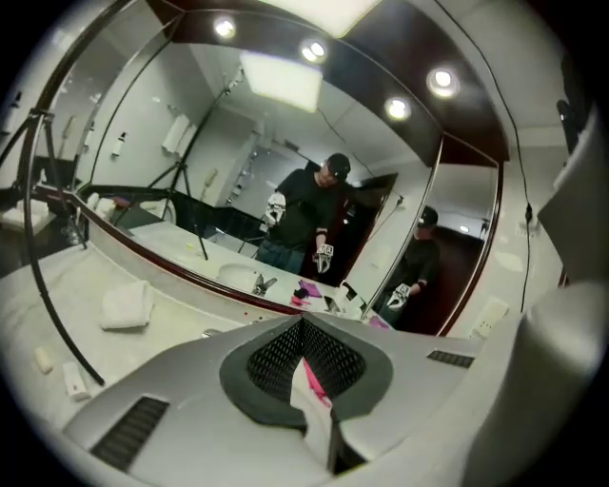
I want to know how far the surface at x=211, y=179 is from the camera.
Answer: About 1.51 m.
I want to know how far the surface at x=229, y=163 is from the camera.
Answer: About 1.52 m.
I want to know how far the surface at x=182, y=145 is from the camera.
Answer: About 1.05 m.
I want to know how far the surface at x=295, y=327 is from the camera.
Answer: About 0.09 m.
